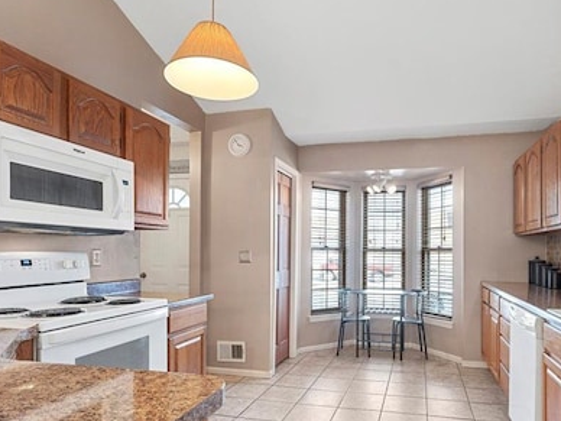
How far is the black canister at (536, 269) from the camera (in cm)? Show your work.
Opposite edges: (538, 256), (538, 286)
Real size ≈ 29.9 cm
Size in the image = 286 - 256 = 30 px
Focal length ≈ 400 px
Distance from the camera = focal length · real size / size in the image = 400 · 29.9 / 30 = 398.7 cm
